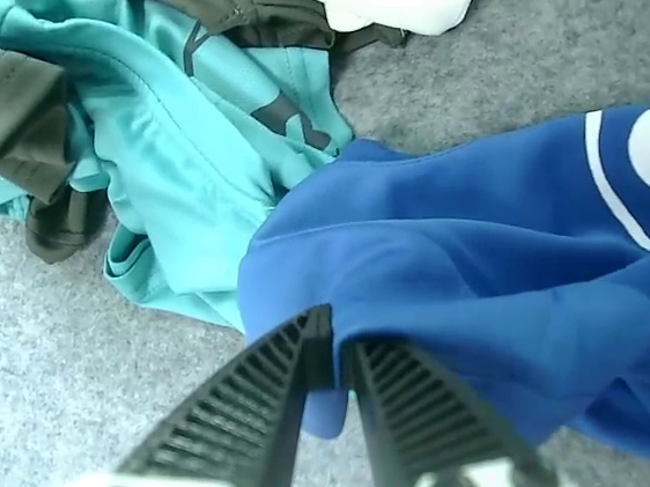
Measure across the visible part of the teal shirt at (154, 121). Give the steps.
Real size ≈ 12.0 cm
Opposite edges: (108, 278), (185, 17)
Size in the image = √((185 - 108)² + (278 - 17)²) = 272 px
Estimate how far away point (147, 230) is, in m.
0.234
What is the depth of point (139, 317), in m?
0.265
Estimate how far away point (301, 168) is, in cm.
20.6
